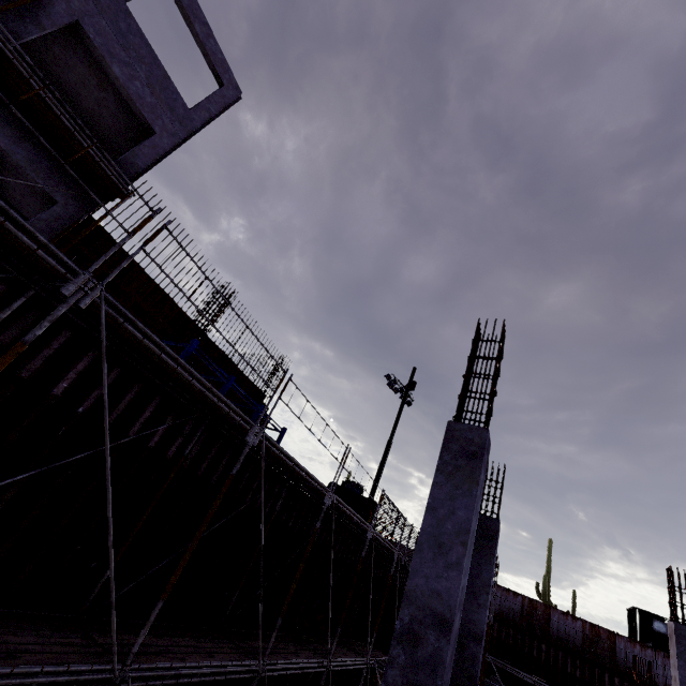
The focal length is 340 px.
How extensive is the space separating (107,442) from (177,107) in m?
12.1

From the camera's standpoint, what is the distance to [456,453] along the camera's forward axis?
5031 mm

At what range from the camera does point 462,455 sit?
4.99m

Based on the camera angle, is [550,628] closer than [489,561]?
No

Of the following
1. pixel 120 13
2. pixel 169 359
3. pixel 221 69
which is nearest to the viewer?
pixel 169 359

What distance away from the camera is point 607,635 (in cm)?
2484

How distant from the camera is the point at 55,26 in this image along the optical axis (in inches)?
347

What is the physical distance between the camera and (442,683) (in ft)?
11.8

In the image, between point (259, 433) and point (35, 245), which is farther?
point (259, 433)

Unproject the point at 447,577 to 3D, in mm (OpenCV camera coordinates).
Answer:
(1263, 2830, 4145)

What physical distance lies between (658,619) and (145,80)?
1858 inches

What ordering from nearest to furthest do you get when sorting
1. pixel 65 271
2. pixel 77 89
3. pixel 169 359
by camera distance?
pixel 65 271 < pixel 169 359 < pixel 77 89

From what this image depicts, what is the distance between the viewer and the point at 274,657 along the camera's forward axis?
859cm

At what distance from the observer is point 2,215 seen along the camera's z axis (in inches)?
149

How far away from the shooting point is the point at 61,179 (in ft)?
30.2

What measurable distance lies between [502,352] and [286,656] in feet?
32.3

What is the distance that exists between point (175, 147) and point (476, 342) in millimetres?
12059

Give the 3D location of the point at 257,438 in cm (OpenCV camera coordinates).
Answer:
(-174, 196, 700)

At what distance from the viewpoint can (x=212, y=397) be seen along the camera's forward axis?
5.96 meters

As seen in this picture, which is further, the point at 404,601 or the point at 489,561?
the point at 489,561

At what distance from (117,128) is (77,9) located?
3.52 metres

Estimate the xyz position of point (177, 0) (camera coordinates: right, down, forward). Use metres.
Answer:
(-5.58, -11.54, 11.56)

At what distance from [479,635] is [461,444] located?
17.8 feet
